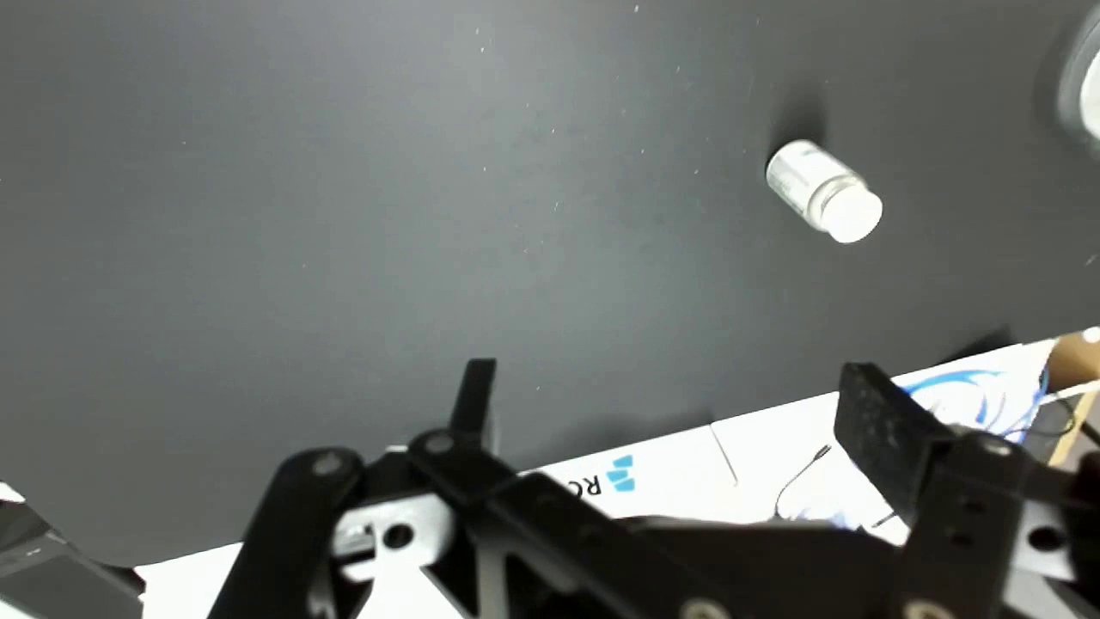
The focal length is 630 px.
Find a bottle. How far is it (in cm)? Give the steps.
Position in the image: (815, 183)
Edge pixels: (803, 217), (844, 166)
Span in the image = sqrt((844 - 803)^2 + (217 - 166)^2) = 65 px
Real span ≈ 5.1 cm
Depth = focal length * real span / span in the image = 630 * 5.1 / 65 = 49.4 cm
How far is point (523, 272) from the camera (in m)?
0.602
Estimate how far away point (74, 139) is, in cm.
46.8
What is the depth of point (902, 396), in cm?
13.4
